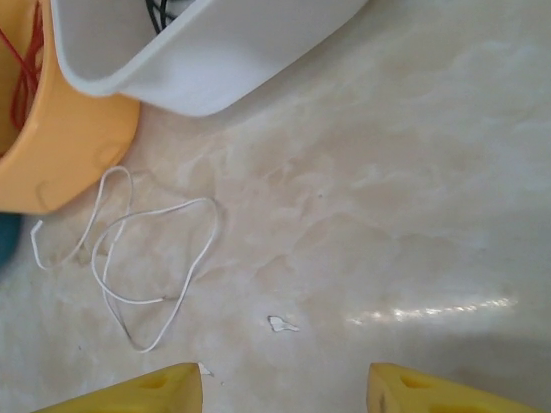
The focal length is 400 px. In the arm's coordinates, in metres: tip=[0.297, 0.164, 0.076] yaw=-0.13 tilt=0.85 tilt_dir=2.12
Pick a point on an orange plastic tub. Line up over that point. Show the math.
Orange plastic tub: pixel (76, 134)
Spot straight below the gripper: (387, 353)
Gap right in the image ≈ -0.150 m
Gap up in the image ≈ 0.109 m
Image right, in the arm's axes = (cos(yaw), sin(yaw)) = (cos(-0.13), sin(-0.13)) = (0.992, -0.130)
Image up, in the arm's axes = (-sin(yaw), cos(yaw)) = (0.130, 0.992)
Move = gap right × image right + gap up × image up = -0.150 × (0.992, -0.130) + 0.109 × (0.130, 0.992) = (-0.135, 0.128) m
Goal = tip + move = (0.297, 0.164) + (-0.135, 0.128) = (0.162, 0.292) m
Distance to move = √((-0.135)² + 0.128²) = 0.186 m
Already lined up (within 0.02 m)? 0.186 ≥ 0.02, so no
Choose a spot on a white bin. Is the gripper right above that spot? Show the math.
White bin: pixel (236, 37)
Spot straight below the gripper: (387, 353)
Gap right in the image ≈ -0.035 m
Gap up in the image ≈ 0.119 m
Image right, in the arm's axes = (cos(yaw), sin(yaw)) = (cos(-0.13), sin(-0.13)) = (0.992, -0.130)
Image up, in the arm's axes = (-sin(yaw), cos(yaw)) = (0.130, 0.992)
Move = gap right × image right + gap up × image up = -0.035 × (0.992, -0.130) + 0.119 × (0.130, 0.992) = (-0.019, 0.123) m
Goal = tip + move = (0.297, 0.164) + (-0.019, 0.123) = (0.278, 0.287) m
Distance to move = √((-0.019)² + 0.123²) = 0.124 m
Lined up (within 0.02 m)? 0.124 ≥ 0.02, so no
